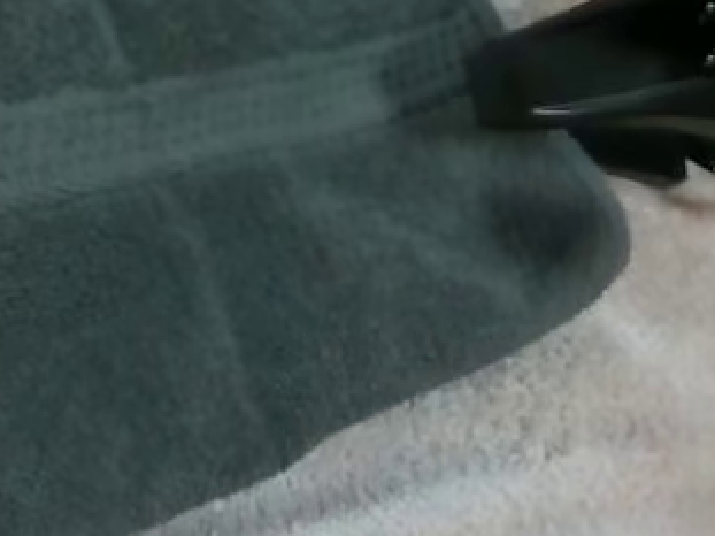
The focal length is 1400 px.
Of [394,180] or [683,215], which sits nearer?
[394,180]

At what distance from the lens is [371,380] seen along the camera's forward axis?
381 mm

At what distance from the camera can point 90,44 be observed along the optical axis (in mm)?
347

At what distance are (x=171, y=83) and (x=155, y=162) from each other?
0.024 m

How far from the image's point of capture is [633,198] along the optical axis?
49.4 centimetres

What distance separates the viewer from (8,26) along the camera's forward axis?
1.089 ft

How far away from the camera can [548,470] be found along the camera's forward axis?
0.422 meters

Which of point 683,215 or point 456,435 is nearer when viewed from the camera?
point 456,435

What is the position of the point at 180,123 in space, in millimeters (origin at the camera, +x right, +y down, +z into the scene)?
(-46, -37, 360)

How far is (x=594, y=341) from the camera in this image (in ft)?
1.494

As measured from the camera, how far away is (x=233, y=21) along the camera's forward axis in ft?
1.257

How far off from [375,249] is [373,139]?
0.035 meters

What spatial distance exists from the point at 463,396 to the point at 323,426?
0.056 meters

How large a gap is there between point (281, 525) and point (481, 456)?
7.9cm

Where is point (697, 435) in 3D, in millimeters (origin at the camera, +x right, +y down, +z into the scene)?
(115, 57, 480)

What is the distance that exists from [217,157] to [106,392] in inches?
2.97

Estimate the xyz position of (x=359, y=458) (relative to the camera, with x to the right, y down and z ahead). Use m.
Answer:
(0.001, 0.051, 0.370)

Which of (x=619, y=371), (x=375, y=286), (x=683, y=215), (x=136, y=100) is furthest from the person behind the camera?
(x=683, y=215)

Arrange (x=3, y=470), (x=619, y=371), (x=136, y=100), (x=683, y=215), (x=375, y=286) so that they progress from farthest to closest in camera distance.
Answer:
(x=683, y=215)
(x=619, y=371)
(x=375, y=286)
(x=136, y=100)
(x=3, y=470)

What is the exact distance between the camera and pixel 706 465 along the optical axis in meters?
0.479

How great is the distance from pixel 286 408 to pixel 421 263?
0.240 feet

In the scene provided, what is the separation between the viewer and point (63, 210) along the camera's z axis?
327mm

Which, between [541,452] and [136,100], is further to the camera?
[541,452]
